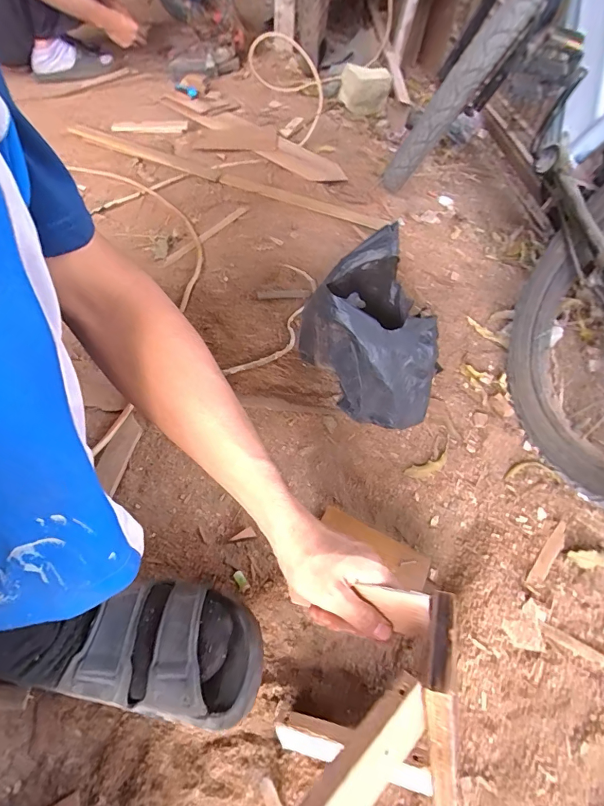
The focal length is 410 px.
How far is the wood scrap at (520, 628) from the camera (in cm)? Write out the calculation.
Edges: (529, 598), (529, 651)
True span ≈ 5.9 cm
Span in the image = 651 - 598 = 53 px
Distance = focal length × true span / span in the image = 410 × 5.9 / 53 = 45.6 cm
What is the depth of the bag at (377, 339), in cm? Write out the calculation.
Edges: (394, 222), (394, 430)
True span ≈ 27.0 cm
Span in the image = 430 - 222 = 208 px
Distance = focal length × true span / span in the image = 410 × 27.0 / 208 = 53.2 cm
